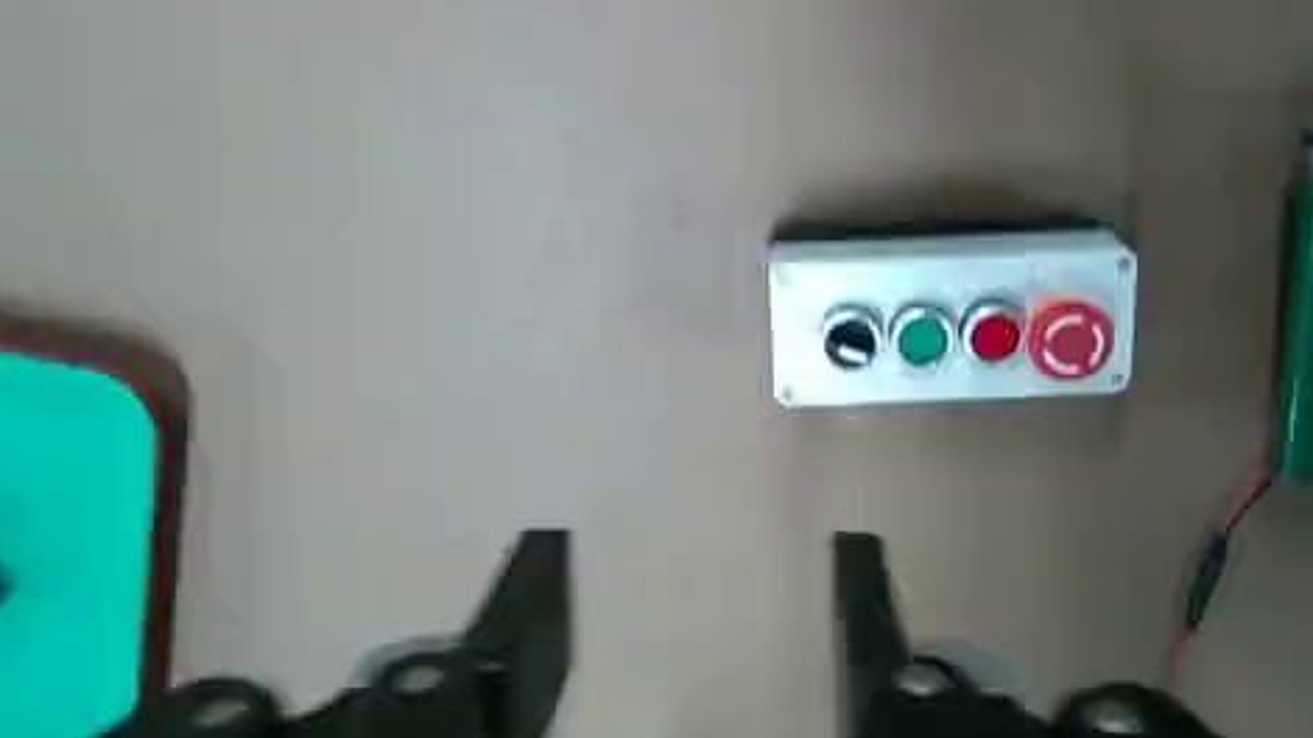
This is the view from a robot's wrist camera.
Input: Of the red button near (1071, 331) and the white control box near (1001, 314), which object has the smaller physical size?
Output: the red button
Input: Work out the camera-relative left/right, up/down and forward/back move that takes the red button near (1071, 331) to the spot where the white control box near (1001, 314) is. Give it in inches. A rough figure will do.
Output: left: 1 inch; up: 0 inches; forward: 0 inches
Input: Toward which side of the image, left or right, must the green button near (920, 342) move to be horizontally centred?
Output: left
